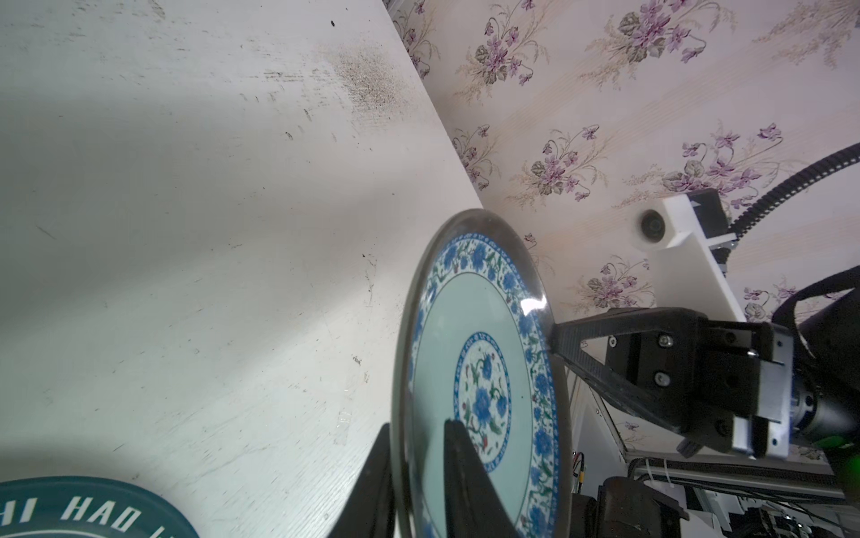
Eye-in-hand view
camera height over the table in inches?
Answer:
Around 10.3 inches
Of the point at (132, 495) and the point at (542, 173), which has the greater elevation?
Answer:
The point at (542, 173)
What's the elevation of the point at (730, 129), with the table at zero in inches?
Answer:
Around 12.6 inches
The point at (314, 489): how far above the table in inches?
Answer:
Around 0.0 inches
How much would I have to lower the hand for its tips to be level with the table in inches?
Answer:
Around 7.2 inches
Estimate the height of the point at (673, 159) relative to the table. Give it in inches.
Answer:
Around 10.1 inches
